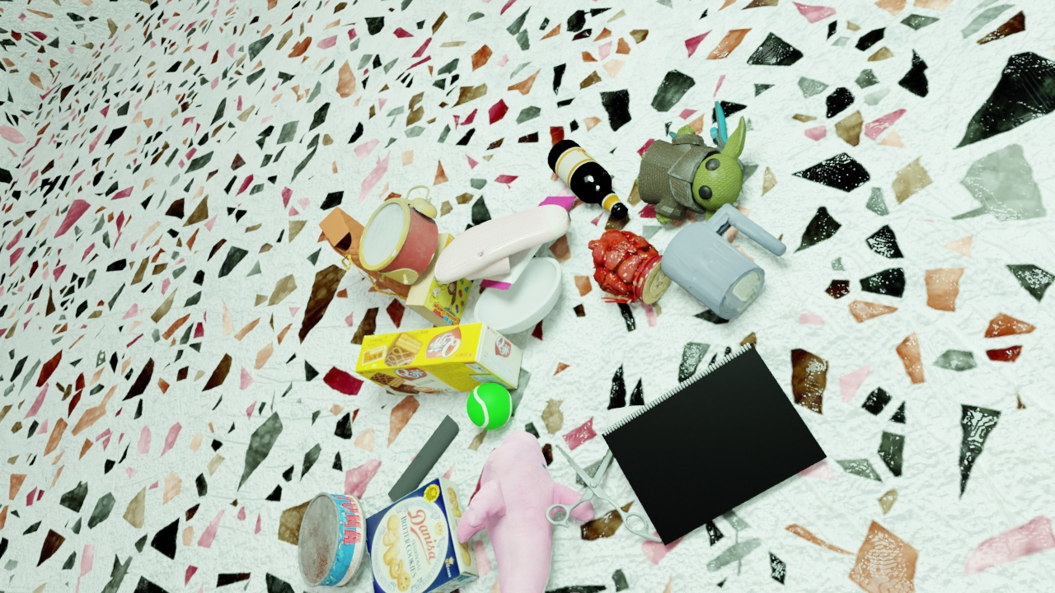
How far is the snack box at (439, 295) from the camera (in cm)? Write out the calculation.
Edges: (454, 236), (413, 310)
Physical size ≈ 13.5 cm
Size in the image = √((454 − 413)² + (310 − 236)²) = 85 px
Focal length ≈ 760 px
Distance from the camera = focal length × physical size ÷ size in the image = 760 × 13.5 ÷ 85 = 120.7 cm
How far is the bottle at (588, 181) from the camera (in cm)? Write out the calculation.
Edges: (553, 145), (628, 219)
Physical size ≈ 16.1 cm
Size in the image = √((628 − 553)² + (219 − 145)²) = 105 px
Distance from the camera = focal length × physical size ÷ size in the image = 760 × 16.1 ÷ 105 = 116.5 cm
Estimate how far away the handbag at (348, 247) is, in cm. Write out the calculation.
Edges: (325, 217), (407, 295)
Physical size ≈ 18.9 cm
Size in the image = √((407 − 325)² + (295 − 217)²) = 113 px
Distance from the camera = focal length × physical size ÷ size in the image = 760 × 18.9 ÷ 113 = 127.1 cm
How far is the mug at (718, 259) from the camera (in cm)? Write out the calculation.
Edges: (679, 230), (760, 294)
Physical size ≈ 12.9 cm
Size in the image = √((760 − 679)² + (294 − 230)²) = 103 px
Distance from the camera = focal length × physical size ÷ size in the image = 760 × 12.9 ÷ 103 = 95.2 cm
